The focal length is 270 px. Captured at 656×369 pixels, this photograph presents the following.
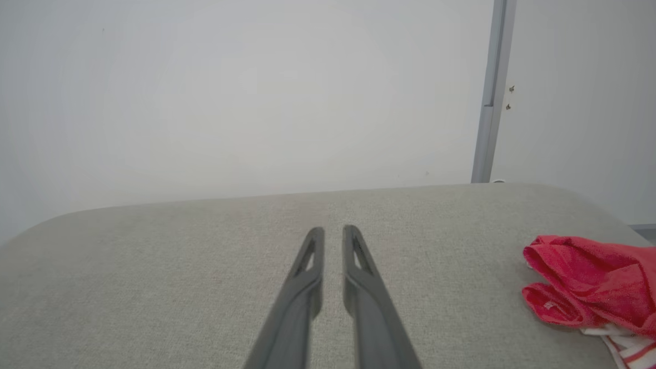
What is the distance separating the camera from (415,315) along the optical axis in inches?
9.65

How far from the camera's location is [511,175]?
0.687 meters

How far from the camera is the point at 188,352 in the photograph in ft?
0.792

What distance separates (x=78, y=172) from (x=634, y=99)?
4.486 feet

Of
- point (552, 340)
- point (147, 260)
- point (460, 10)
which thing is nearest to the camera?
point (552, 340)

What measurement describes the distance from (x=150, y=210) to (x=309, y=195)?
0.314m

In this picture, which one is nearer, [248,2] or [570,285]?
[570,285]

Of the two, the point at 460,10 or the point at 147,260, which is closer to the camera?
the point at 147,260

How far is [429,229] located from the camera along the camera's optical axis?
35.4 centimetres

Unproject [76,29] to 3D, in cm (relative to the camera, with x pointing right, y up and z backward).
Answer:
(-52.4, 32.4, -54.9)

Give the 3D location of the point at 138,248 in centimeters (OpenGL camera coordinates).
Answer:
(-27.6, -9.3, -39.5)

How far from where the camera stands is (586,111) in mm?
610

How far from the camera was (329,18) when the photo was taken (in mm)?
525

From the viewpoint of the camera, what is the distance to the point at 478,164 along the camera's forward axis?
2.127 feet

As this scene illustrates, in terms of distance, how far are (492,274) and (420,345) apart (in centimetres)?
11.3

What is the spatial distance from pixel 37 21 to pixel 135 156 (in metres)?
0.336

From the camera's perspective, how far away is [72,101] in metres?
0.623

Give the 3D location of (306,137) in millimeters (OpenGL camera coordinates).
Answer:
(-49, 108, -633)

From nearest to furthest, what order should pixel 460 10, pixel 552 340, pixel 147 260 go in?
pixel 552 340 → pixel 147 260 → pixel 460 10

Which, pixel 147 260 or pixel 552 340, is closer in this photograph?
pixel 552 340

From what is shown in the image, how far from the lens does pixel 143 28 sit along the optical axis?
0.546m

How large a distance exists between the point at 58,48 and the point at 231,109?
392 mm

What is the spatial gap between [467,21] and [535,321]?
20.31 inches
